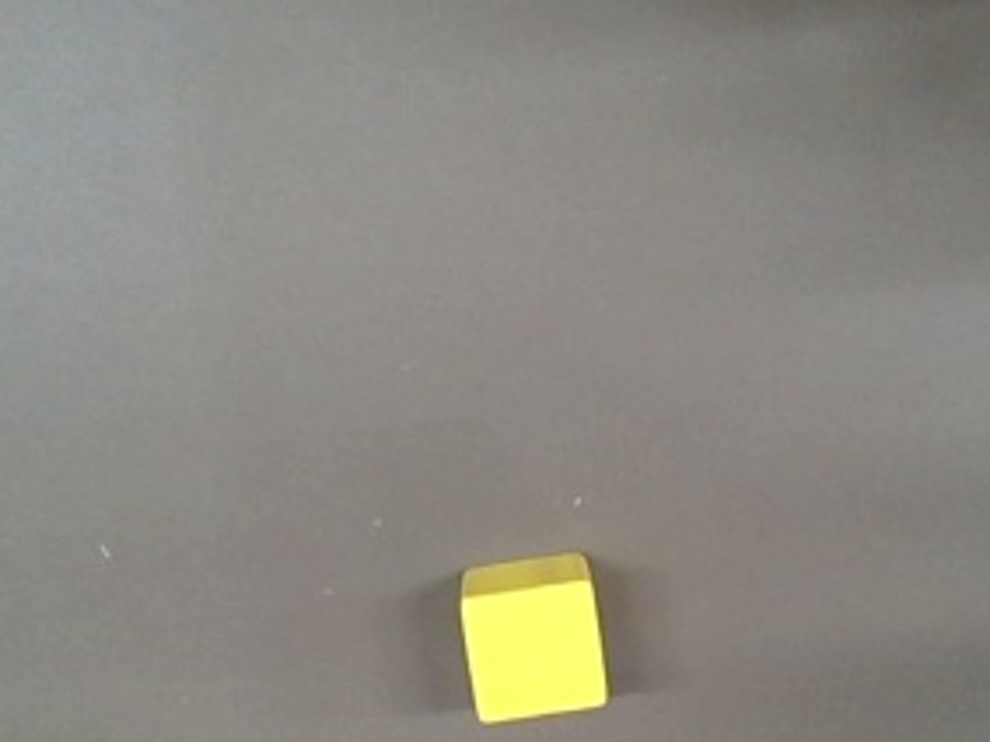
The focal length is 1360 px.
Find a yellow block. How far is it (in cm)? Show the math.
Location: (529, 610)
Edge pixels: (522, 560), (544, 716)
Span in pixels = sqrt((544 - 522)**2 + (716 - 560)**2) = 158 px
Actual span ~ 6.0 cm
Depth = focal length * actual span / span in pixels = 1360 * 6.0 / 158 = 51.6 cm
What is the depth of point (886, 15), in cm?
50.3
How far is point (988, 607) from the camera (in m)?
0.543
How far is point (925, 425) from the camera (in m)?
0.530
